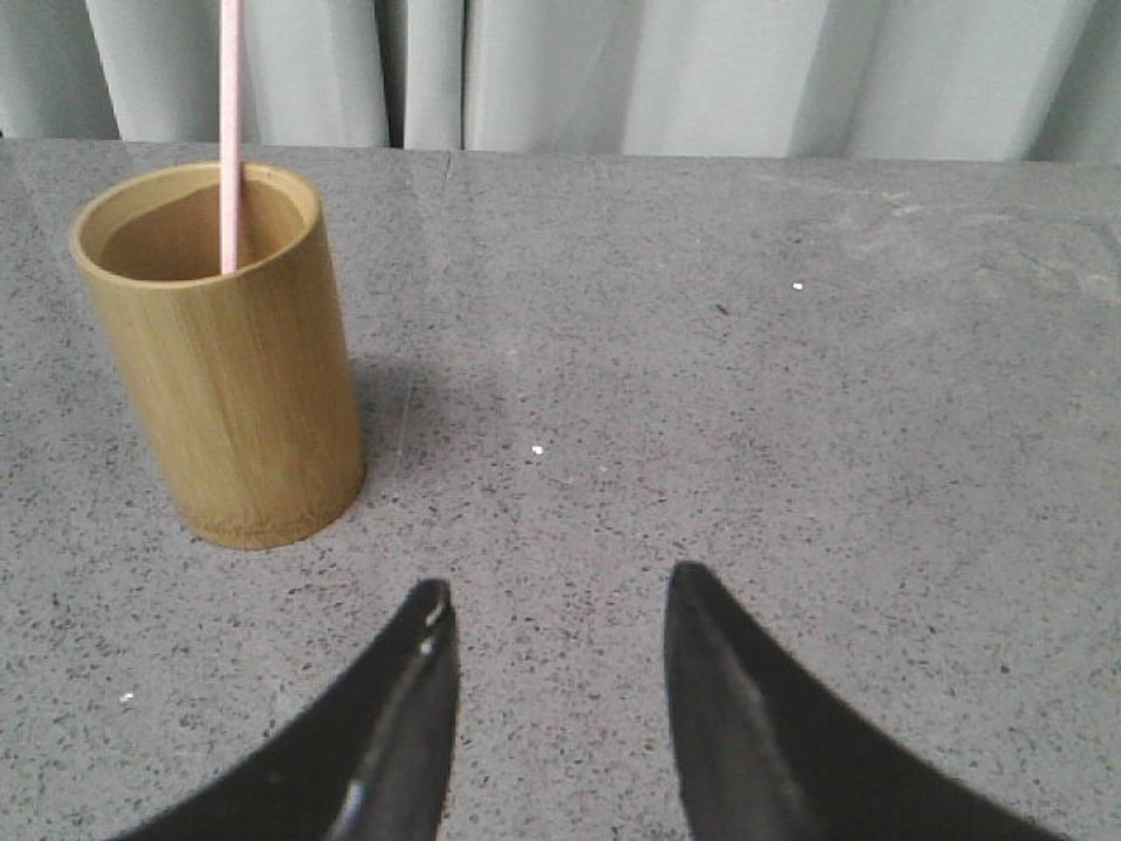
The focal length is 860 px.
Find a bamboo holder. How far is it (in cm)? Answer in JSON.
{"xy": [232, 360], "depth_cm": 28.2}
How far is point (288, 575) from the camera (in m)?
0.338
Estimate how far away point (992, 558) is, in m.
0.358
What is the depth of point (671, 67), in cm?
61.9
